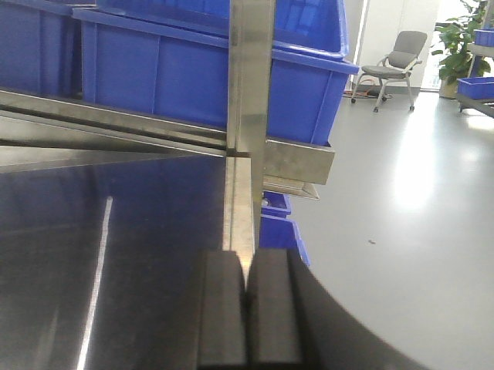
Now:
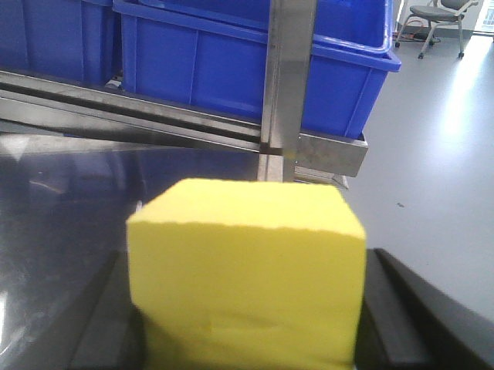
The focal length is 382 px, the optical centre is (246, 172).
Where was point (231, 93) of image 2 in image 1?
[196, 102]
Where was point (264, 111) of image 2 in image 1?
[229, 113]
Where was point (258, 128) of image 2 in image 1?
[224, 135]
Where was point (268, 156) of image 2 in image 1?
[235, 159]
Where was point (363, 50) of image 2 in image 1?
[322, 54]
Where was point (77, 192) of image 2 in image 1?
[24, 189]
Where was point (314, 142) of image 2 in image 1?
[282, 149]
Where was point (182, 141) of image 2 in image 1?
[144, 147]
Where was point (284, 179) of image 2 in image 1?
[252, 183]
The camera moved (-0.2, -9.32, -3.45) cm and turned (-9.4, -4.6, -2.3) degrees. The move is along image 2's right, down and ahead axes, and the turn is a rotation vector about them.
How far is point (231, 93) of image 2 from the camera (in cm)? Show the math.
Match in image 1: (196, 102)
Lens distortion: small
Corrected for the turn = (196, 102) rotated by (9.4, 4.6, 2.3) degrees = (230, 34)
Parallax in y = 34 - 93 = -59 px
Pixels from centre = 34 - 172 = -138 px
Depth = (focal length * move down - pixels from centre * move ahead) / parallax = (382 * (-9.32) - (-138) * (-3.45)) / (-59) = (-3560.24 - 476.1) / (-59) = -4036.34 / (-59) = 68.4 cm
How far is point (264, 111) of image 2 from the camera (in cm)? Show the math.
Match in image 1: (229, 113)
Lens distortion: small
Corrected for the turn = (229, 113) rotated by (9.4, 4.6, 2.3) degrees = (263, 47)
Parallax in y = 47 - 111 = -64 px
Pixels from centre = 47 - 172 = -125 px
Depth = (focal length * move down - pixels from centre * move ahead) / parallax = (382 * (-9.32) - (-125) * (-3.45)) / (-64) = (-3560.24 - 431.25) / (-64) = -3991.49 / (-64) = 62.4 cm
